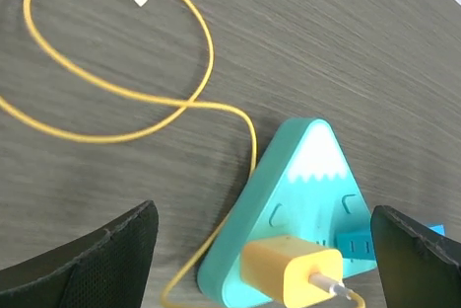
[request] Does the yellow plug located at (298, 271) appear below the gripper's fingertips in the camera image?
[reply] yes
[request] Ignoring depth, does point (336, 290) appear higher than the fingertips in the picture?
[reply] no
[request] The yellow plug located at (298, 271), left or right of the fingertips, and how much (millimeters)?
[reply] right by 15
